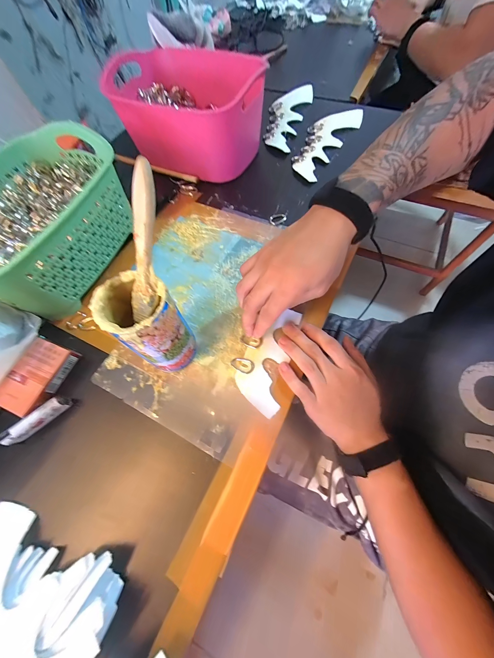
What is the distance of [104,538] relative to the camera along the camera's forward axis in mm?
249

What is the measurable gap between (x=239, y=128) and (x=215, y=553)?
58.8cm

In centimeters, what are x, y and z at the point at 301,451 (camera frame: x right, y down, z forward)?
(9.6, 21.4, 42.4)

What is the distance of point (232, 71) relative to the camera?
18.10 inches

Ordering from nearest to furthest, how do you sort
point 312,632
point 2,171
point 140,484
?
point 140,484, point 2,171, point 312,632

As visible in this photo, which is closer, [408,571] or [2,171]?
[408,571]

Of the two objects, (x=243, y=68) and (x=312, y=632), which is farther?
(x=312, y=632)

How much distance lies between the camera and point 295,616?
0.759 metres

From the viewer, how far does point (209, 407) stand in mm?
290

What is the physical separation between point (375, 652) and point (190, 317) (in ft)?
3.792

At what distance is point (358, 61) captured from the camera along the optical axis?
2.592ft

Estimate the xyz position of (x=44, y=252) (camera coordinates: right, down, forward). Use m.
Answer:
(-0.238, -0.091, 0.284)

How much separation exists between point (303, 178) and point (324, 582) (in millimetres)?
1172

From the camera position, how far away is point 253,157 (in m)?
0.512

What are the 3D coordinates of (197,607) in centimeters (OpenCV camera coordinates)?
(-4.5, 25.3, 22.0)

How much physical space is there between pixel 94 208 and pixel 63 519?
14.67 inches

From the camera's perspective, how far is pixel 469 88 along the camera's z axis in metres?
0.225

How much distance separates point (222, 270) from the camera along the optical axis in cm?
37.6

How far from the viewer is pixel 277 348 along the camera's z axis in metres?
0.317

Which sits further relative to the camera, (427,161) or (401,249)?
(401,249)

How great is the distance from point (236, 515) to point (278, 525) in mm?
764

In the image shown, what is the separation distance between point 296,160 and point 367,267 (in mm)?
741

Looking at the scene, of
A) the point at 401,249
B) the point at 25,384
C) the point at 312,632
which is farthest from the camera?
the point at 401,249
